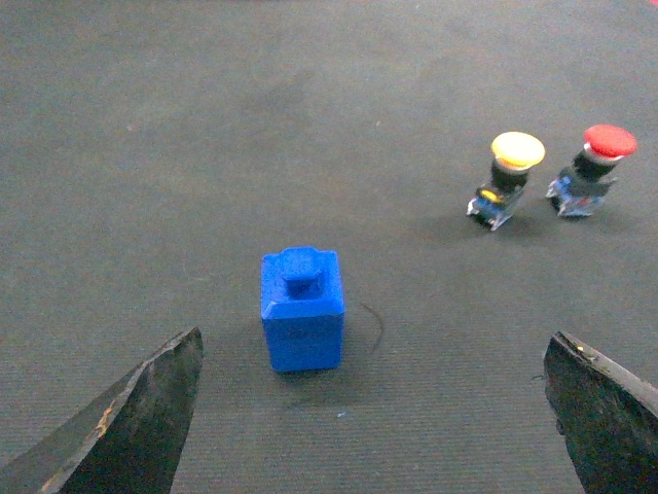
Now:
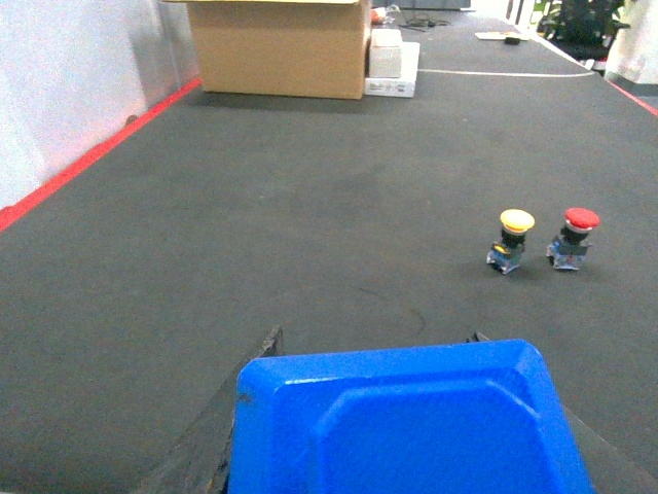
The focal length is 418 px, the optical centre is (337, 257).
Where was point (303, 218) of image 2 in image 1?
[194, 159]
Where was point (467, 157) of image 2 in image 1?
[423, 57]
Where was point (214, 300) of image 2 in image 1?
[35, 317]
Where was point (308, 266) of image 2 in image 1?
[200, 239]
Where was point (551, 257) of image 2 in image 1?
[554, 200]
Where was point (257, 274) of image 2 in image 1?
[115, 261]
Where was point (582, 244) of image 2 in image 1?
[603, 180]
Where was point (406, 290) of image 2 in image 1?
[353, 270]
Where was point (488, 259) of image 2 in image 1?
[470, 209]
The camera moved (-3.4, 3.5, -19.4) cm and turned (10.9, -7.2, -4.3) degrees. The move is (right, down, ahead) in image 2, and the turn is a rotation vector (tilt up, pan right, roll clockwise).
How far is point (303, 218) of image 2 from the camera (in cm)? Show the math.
In image 1: (194, 159)
Lens distortion: small
With the camera's turn undone = (194, 159) rotated by (-10.9, 7.2, 4.3) degrees = (258, 234)
Disparity in x = 258 - 303 = -45 px
Pixels from centre = 258 - 337 = -79 px
Depth = (focal length * move right - pixels from centre * move ahead) / disparity = (418 * (-3.4) - (-79) * (-19.4)) / (-45) = (-1421.2 - 1532.6) / (-45) = -2953.8 / (-45) = 65.6 cm
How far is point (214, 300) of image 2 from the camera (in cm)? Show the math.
In image 1: (35, 317)
Lens distortion: small
With the camera's turn undone = (35, 317) rotated by (-10.9, 7.2, 4.3) degrees = (93, 373)
Disparity in x = 93 - 214 = -121 px
Pixels from centre = 93 - 337 = -244 px
Depth = (focal length * move right - pixels from centre * move ahead) / disparity = (418 * (-3.4) - (-244) * (-19.4)) / (-121) = (-1421.2 - 4733.6) / (-121) = -6154.8 / (-121) = 50.9 cm
